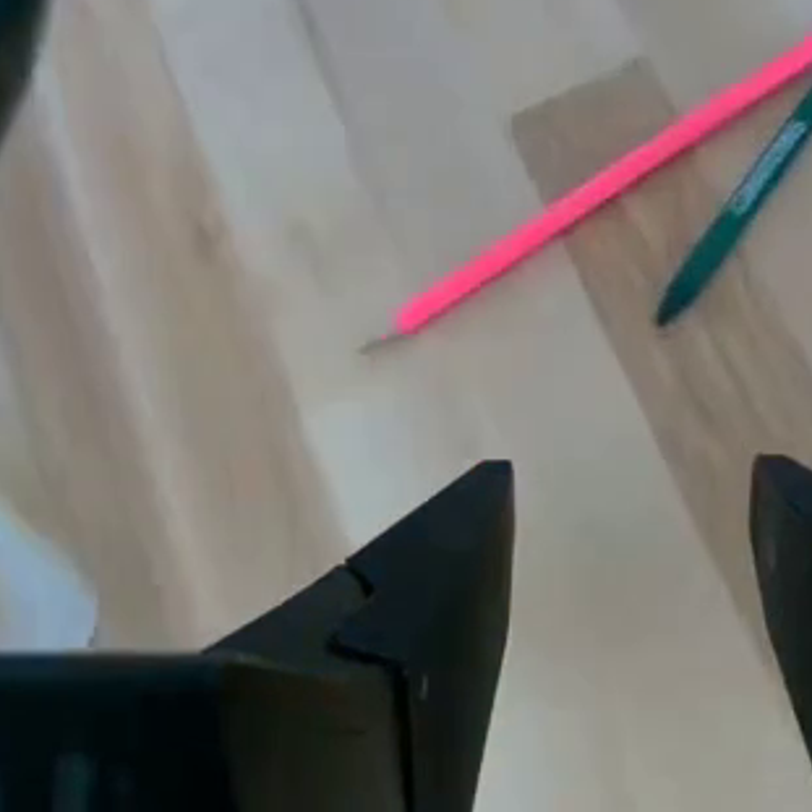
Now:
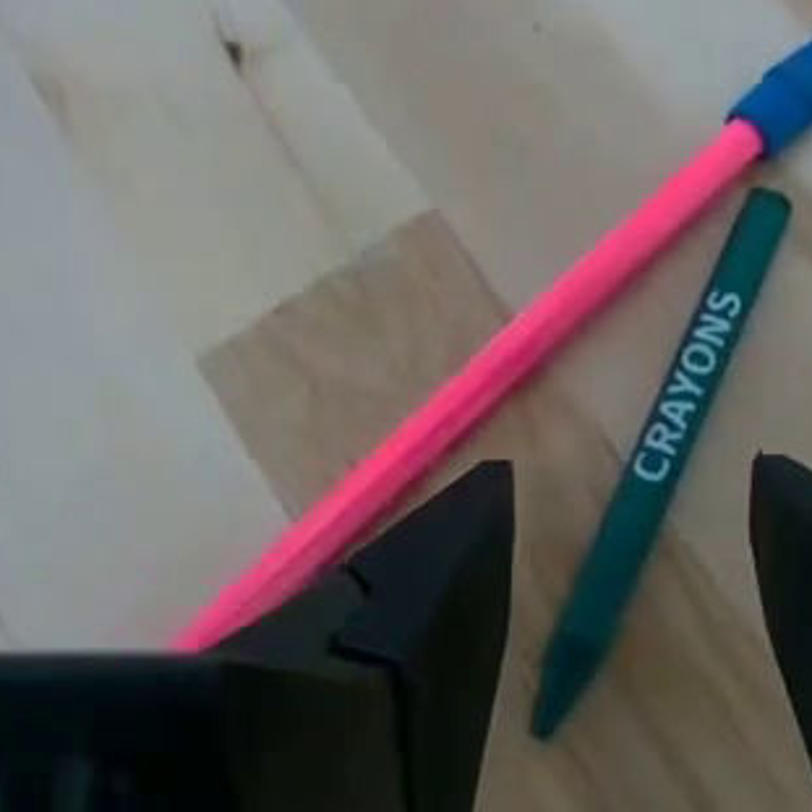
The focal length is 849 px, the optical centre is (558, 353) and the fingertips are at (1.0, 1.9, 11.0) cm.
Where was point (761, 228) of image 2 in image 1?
out of view
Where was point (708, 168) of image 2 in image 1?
[803, 54]
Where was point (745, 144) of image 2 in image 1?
out of view
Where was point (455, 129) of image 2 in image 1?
[661, 7]
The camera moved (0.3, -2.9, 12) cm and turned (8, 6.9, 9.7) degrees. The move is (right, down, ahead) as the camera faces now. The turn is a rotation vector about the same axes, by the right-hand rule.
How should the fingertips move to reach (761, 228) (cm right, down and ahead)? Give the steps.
Same point in image 1: out of view, so can't triangulate
Estimated depth ≈ 13.3 cm
Right of the camera = (x − centre x) × depth ÷ focal length = (761 − 558) × 13.3 ÷ 849 = 3.2 cm
Down from the camera = (y − centre y) × depth ÷ focal length = (228 − 353) × 13.3 ÷ 849 = -2.0 cm
Offset = (right, down, depth) − fingertips = (3.2, -2.0, 13.3) − (1.0, 1.9, 11.0) = (2.2, -3.9, 2.3) cm
Would closing now pinch that exact spot? no
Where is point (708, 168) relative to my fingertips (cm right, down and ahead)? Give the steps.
Same point in image 1: (803, 54)
Lens distortion: small
With the camera's turn undone = (803, 54) rotated by (-8, -6.9, -9.7) degrees = (648, 161)
Parallax in x = 648 − 708 = -60 px
Pixels from centre = 648 − 558 = 90 px
Depth = (focal length × move right − pixels from centre × move ahead) ÷ parallax = (849 × 0.3 − 90 × 12) ÷ (-60) = (254.7 − 1080) ÷ (-60) = -825.3 ÷ (-60) = 13.8 cm
Right of the camera = (x − centre x) × depth ÷ focal length = (708 − 558) × 13.8 ÷ 849 = 2.4 cm
Down from the camera = (y − centre y) × depth ÷ focal length = (168 − 353) × 13.8 ÷ 849 = -3.0 cm
Offset = (right, down, depth) − fingertips = (2.4, -3.0, 13.8) − (1.0, 1.9, 11.0) = (1.4, -4.9, 2.8) cm
Would closing now pinch that exact spot? no
